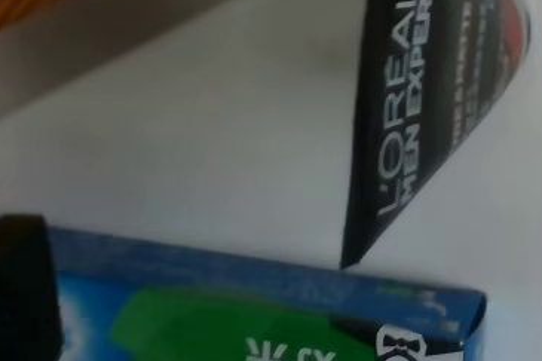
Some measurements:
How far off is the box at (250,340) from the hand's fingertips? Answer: 20.0 centimetres.
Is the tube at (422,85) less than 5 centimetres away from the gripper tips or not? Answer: No.
